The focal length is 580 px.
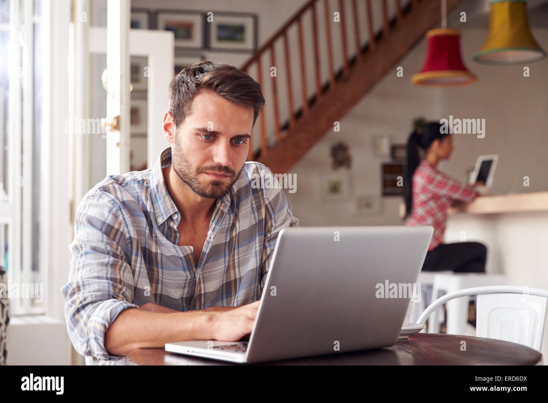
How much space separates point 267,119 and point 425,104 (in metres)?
1.83

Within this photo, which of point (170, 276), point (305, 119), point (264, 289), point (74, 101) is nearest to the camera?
point (264, 289)

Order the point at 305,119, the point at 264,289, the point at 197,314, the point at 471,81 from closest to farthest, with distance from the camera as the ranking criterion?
the point at 264,289
the point at 197,314
the point at 471,81
the point at 305,119

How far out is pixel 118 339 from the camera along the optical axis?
1.01m

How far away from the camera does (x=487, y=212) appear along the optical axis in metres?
3.40

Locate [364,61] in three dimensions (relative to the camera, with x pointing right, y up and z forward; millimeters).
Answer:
(863, 1333, 5578)

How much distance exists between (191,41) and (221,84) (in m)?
5.22

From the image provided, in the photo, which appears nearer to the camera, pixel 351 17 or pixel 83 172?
pixel 83 172

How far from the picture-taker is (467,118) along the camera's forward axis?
257 inches

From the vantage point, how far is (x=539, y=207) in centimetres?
280

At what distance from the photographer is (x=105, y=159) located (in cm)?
287

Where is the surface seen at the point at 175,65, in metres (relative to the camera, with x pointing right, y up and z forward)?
(-1.04, 1.44, 6.19)

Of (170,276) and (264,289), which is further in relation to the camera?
(170,276)

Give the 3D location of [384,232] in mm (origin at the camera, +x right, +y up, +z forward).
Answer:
(164, -47, 872)

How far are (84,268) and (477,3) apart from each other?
5264 mm

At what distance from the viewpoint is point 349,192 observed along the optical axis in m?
6.54

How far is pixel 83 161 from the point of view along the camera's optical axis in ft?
9.47

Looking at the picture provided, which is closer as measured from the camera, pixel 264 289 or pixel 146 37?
pixel 264 289

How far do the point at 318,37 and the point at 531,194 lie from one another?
418 cm

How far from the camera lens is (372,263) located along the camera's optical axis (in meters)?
0.88

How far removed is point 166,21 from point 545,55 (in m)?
3.97

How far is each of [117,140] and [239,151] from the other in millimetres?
898

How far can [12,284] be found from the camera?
276cm
